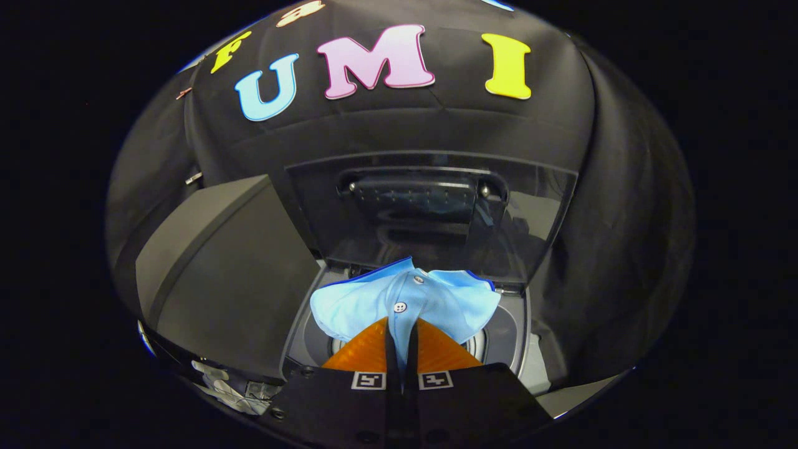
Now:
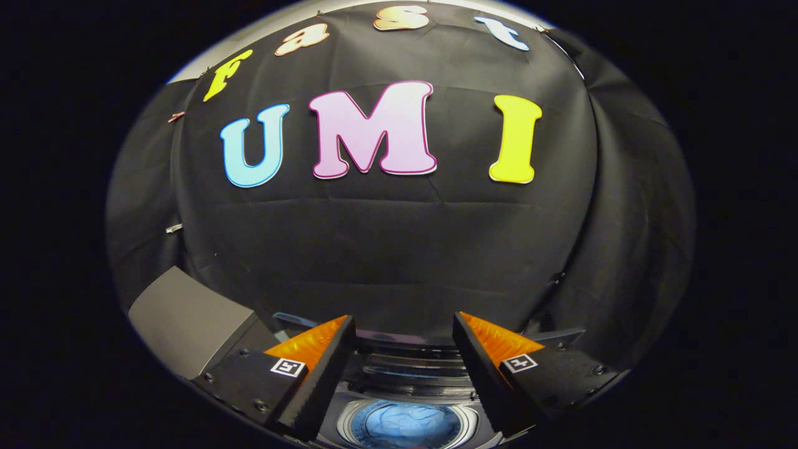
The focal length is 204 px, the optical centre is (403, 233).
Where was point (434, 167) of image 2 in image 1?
[432, 80]
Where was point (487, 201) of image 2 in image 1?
[486, 109]
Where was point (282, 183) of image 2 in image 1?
[297, 108]
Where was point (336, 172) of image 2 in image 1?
[345, 92]
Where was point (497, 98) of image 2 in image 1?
[485, 35]
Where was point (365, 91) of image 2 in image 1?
[365, 35]
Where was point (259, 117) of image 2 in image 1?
[271, 67]
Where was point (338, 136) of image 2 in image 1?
[345, 66]
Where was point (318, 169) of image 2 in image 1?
[329, 92]
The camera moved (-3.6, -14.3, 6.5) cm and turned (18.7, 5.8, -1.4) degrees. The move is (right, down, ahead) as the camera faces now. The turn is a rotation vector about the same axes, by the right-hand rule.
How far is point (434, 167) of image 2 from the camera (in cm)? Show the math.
Same point in image 1: (432, 80)
Lens distortion: too large to triangulate
Estimated depth ≈ 52.8 cm
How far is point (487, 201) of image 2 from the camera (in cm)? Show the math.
Same point in image 1: (486, 109)
Lens distortion: too large to triangulate
Estimated depth ≈ 56.5 cm
